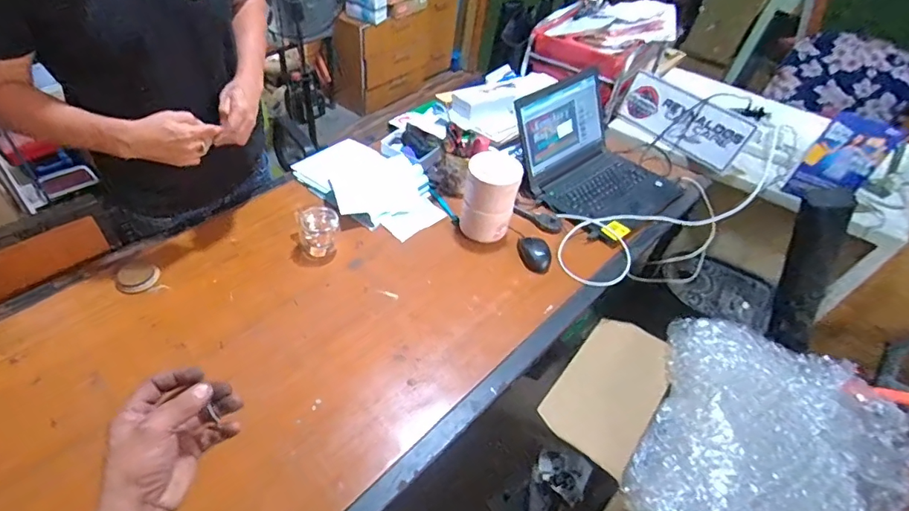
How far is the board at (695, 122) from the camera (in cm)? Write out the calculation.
Edges: (625, 96), (742, 150)
Actual size ≈ 37.4 cm
Size in the image = √((742 - 625)² + (150 - 96)²) = 129 px
Focal length ≈ 470 px
Depth = focal length × actual size / size in the image = 470 × 37.4 / 129 = 136.3 cm
